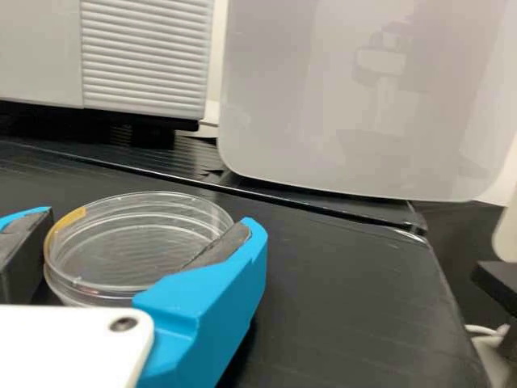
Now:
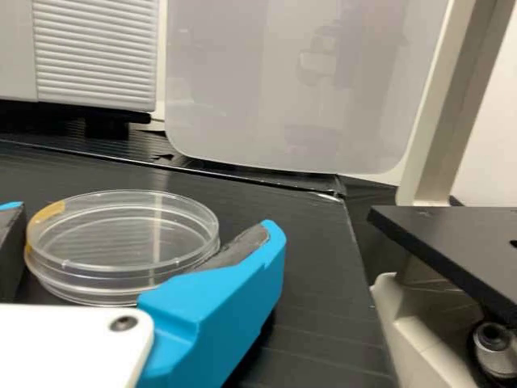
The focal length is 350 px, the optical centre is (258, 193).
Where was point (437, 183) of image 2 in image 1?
out of view
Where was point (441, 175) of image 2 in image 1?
out of view
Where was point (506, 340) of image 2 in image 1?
out of view
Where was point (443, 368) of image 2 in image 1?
out of view
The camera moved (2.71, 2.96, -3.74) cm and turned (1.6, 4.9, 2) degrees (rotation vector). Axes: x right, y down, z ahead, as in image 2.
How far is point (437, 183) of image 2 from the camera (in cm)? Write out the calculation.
Match in image 1: out of view, so can't triangulate
Depth by eye ≈ 33.0 cm
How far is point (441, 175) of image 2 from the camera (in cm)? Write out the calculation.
Match in image 1: out of view, so can't triangulate
Depth by eye ≈ 32.8 cm
